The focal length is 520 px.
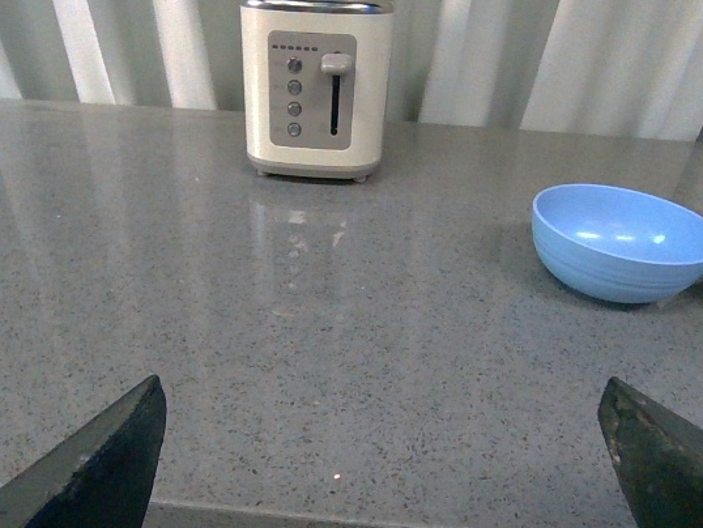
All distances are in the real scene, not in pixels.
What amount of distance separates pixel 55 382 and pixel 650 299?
40.1 cm

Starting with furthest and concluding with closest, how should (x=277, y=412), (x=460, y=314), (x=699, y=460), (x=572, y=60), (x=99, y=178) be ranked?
(x=572, y=60), (x=99, y=178), (x=460, y=314), (x=277, y=412), (x=699, y=460)

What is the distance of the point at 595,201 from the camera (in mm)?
467

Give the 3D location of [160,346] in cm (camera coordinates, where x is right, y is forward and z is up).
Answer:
(-12.4, 33.1, -5.4)

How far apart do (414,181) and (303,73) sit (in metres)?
0.18

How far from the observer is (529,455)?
0.899ft

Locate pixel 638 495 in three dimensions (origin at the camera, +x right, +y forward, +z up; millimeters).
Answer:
(49, 90, -40)

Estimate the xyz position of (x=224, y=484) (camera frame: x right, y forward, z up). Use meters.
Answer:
(-0.062, 0.247, -0.107)

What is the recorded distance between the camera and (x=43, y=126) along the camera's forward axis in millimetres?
736

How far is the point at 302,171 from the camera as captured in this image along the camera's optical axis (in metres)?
0.57

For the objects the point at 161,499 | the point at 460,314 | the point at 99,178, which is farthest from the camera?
the point at 99,178

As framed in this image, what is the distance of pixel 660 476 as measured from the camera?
84 millimetres

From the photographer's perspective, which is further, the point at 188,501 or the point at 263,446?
the point at 263,446

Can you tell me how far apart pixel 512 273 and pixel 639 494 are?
0.36 meters

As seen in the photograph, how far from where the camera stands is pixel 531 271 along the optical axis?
44.2 centimetres

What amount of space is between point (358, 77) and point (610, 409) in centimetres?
46.9

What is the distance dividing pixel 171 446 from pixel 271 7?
403 millimetres

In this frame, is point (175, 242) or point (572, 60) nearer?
point (175, 242)

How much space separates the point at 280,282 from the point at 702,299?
1.089 ft

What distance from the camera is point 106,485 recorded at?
7.5cm

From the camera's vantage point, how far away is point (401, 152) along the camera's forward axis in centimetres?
70.2

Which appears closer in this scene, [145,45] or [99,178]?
[99,178]

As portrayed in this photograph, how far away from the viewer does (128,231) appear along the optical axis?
0.47m
